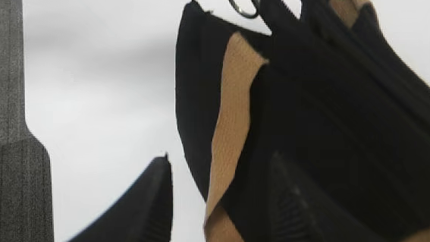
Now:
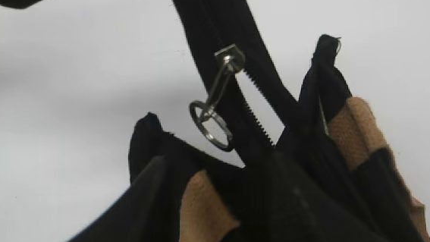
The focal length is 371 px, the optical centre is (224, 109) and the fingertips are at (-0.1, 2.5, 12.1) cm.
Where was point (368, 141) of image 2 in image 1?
[356, 2]
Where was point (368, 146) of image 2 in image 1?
[356, 5]
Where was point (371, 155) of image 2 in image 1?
[360, 11]
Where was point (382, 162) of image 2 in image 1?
[368, 16]
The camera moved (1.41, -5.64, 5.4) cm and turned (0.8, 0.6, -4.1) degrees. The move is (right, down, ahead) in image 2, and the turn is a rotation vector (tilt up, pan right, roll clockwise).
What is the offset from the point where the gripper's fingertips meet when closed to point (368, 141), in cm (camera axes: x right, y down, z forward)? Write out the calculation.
Match in image 1: (356, 2)
Lens distortion: small
Corrected for the turn = (356, 2) rotated by (-0.8, -0.6, 4.1) degrees = (358, 17)
Parallax in y = 17 - 141 = -124 px
Pixels from centre = 17 - 109 = -92 px
Depth = (focal length × move down - pixels from centre × move ahead) / parallax = (371 × (-5.64) - (-92) × 5.4) / (-124) = (-2092.44 - (-496.8)) / (-124) = -1595.64 / (-124) = 12.9 cm
Right of the camera = (x - centre x) × depth / focal length = (368 - 224) × 12.9 / 371 = 5.0 cm
Down from the camera = (y - centre y) × depth / focal length = (141 - 109) × 12.9 / 371 = 1.1 cm
Offset = (right, down, depth) - fingertips = (5.0, 1.1, 12.9) - (-0.1, 2.5, 12.1) = (5.1, -1.4, 0.8) cm
Between the fingers? no
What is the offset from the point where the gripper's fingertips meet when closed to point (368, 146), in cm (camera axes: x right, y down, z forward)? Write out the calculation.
Match in image 1: (356, 5)
Lens distortion: small
Corrected for the turn = (356, 5) rotated by (-0.8, -0.6, 4.1) degrees = (358, 20)
Parallax in y = 20 - 146 = -126 px
Pixels from centre = 20 - 109 = -89 px
Depth = (focal length × move down - pixels from centre × move ahead) / parallax = (371 × (-5.64) - (-89) × 5.4) / (-126) = (-2092.44 - (-480.6)) / (-126) = -1611.84 / (-126) = 12.8 cm
Right of the camera = (x - centre x) × depth / focal length = (368 - 224) × 12.8 / 371 = 5.0 cm
Down from the camera = (y - centre y) × depth / focal length = (146 - 109) × 12.8 / 371 = 1.3 cm
Offset = (right, down, depth) - fingertips = (5.0, 1.3, 12.8) - (-0.1, 2.5, 12.1) = (5.1, -1.2, 0.7) cm
Between the fingers? no
